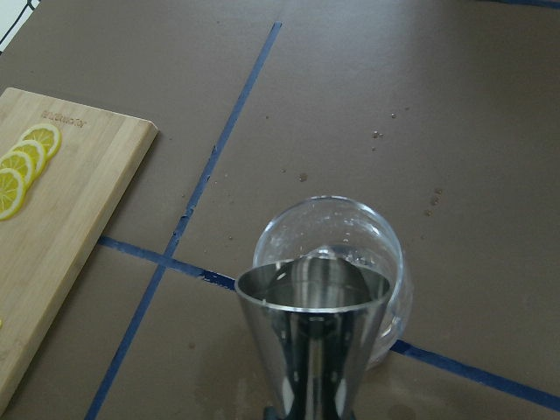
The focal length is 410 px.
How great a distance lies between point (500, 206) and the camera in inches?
14.16

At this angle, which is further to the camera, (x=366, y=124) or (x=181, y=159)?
(x=181, y=159)

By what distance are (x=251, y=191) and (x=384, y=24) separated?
24.9 centimetres

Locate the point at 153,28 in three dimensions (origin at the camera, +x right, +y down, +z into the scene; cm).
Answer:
(-17.0, -24.7, 54.6)

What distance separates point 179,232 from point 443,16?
0.375 meters

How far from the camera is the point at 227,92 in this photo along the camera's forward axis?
0.476 meters

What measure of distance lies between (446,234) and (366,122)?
142 millimetres

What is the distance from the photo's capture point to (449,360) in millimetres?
321

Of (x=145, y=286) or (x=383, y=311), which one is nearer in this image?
(x=383, y=311)

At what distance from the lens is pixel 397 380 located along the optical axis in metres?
0.324

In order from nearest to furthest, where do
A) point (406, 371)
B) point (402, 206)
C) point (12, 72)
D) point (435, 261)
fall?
point (406, 371), point (435, 261), point (402, 206), point (12, 72)

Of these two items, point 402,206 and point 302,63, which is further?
point 302,63

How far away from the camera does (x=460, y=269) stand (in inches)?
13.63

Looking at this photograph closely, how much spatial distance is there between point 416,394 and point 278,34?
1.361ft

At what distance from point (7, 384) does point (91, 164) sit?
0.761ft

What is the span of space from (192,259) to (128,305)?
7.6cm

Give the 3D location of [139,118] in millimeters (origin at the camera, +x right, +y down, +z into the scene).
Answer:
(-162, -108, 468)

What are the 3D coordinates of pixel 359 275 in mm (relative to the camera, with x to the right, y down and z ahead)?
(36, 29, 188)

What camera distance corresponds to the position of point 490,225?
355 mm

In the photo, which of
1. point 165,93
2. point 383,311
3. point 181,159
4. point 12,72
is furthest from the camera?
point 12,72

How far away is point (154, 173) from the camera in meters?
0.452

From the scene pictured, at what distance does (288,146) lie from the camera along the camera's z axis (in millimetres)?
430

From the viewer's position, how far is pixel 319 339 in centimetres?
14.8
